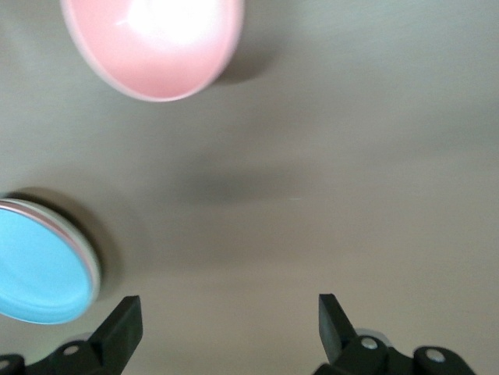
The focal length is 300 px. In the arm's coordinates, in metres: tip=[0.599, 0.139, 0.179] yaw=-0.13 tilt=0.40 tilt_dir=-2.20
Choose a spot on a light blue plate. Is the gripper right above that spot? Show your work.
Light blue plate: pixel (49, 267)
Where the gripper would land: (272, 170)
Offset right in the picture ≈ -0.308 m
Offset up in the picture ≈ -0.158 m
Picture right, in the arm's axes = (cos(yaw), sin(yaw)) = (cos(-0.13), sin(-0.13)) = (0.992, -0.130)
Picture up, in the arm's axes = (-sin(yaw), cos(yaw)) = (0.130, 0.992)
Move = offset right × picture right + offset up × picture up = -0.308 × (0.992, -0.130) + (-0.158) × (0.130, 0.992) = (-0.326, -0.117) m
Target = tip + move = (0.599, 0.139) + (-0.326, -0.117) = (0.273, 0.022) m
Length of the move = √((-0.326)² + (-0.117)²) = 0.346 m
Lined up (within 0.02 m)? 0.346 ≥ 0.02, so no
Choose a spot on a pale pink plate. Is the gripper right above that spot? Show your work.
Pale pink plate: pixel (158, 50)
Where the gripper would land: (272, 170)
Offset right in the picture ≈ -0.103 m
Offset up in the picture ≈ 0.118 m
Picture right, in the arm's axes = (cos(yaw), sin(yaw)) = (cos(-0.13), sin(-0.13)) = (0.992, -0.130)
Picture up, in the arm's axes = (-sin(yaw), cos(yaw)) = (0.130, 0.992)
Move = offset right × picture right + offset up × picture up = -0.103 × (0.992, -0.130) + 0.118 × (0.130, 0.992) = (-0.087, 0.130) m
Target = tip + move = (0.599, 0.139) + (-0.087, 0.130) = (0.512, 0.269) m
Length of the move = √((-0.087)² + 0.130²) = 0.156 m
Lined up (within 0.02 m)? 0.156 ≥ 0.02, so no
